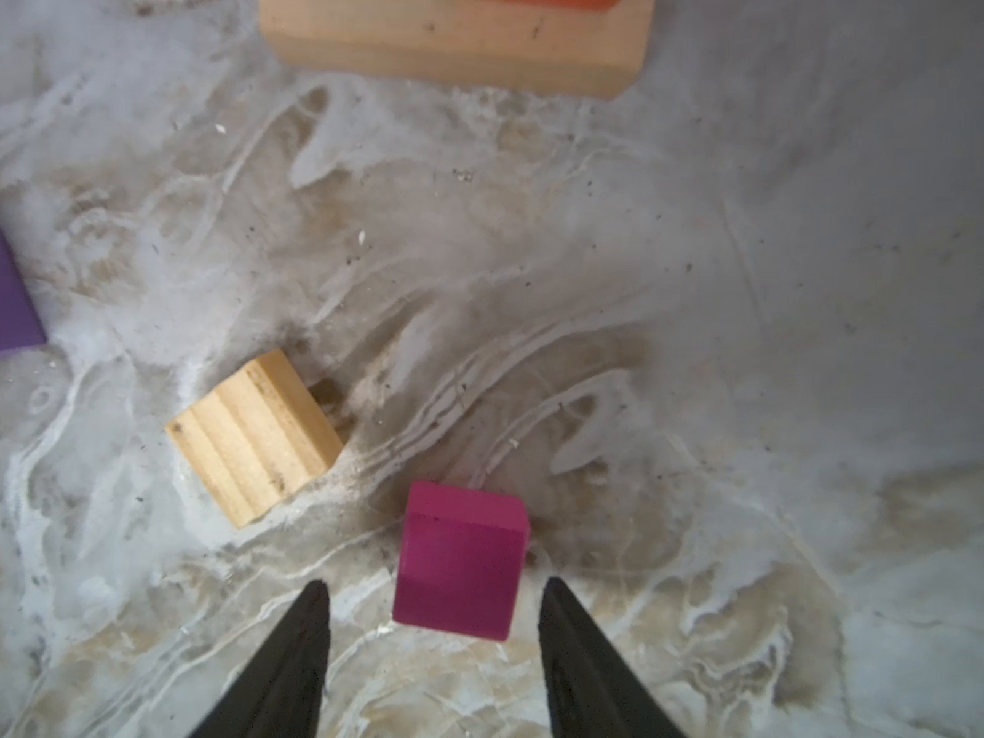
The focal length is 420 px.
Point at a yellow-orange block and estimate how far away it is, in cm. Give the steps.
Position in the image: (257, 439)
Edge pixels: (219, 385), (294, 492)
Span in the image = √((294 − 219)² + (492 − 385)²) = 131 px
Physical span ≈ 2.9 cm
Depth = focal length × physical span ÷ span in the image = 420 × 2.9 ÷ 131 = 9.3 cm
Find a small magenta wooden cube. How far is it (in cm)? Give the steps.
Position in the image: (467, 529)
Edge pixels: (402, 550), (520, 571)
Span in the image = √((520 − 402)² + (571 − 550)²) = 120 px
Physical span ≈ 2.9 cm
Depth = focal length × physical span ÷ span in the image = 420 × 2.9 ÷ 120 = 10.2 cm
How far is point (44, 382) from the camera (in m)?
0.112
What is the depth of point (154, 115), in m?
0.098
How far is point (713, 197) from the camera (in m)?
0.095
